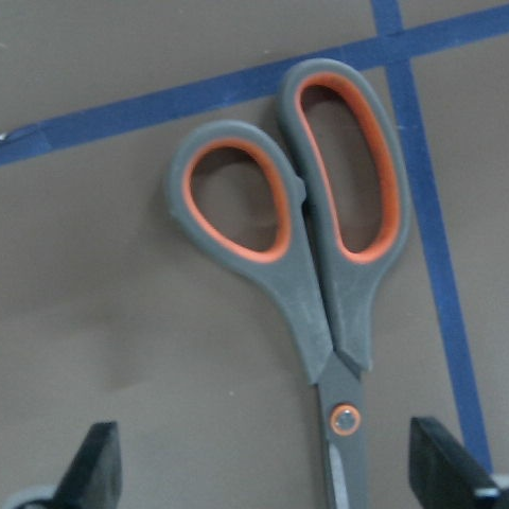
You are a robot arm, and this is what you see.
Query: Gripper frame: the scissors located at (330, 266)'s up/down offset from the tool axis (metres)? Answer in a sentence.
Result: For the arm to point straight at the scissors located at (330, 266), its up/down shift in the gripper's own frame is 0.054 m up.
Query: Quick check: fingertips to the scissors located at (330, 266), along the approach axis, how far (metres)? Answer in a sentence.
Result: Counting only the direction the gripper points, the scissors located at (330, 266) are ahead of the jaw tips by 0.005 m.
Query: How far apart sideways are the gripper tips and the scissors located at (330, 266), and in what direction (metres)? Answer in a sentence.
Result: To line the gripper up with the scissors located at (330, 266), it needs to move 0.022 m to the right.
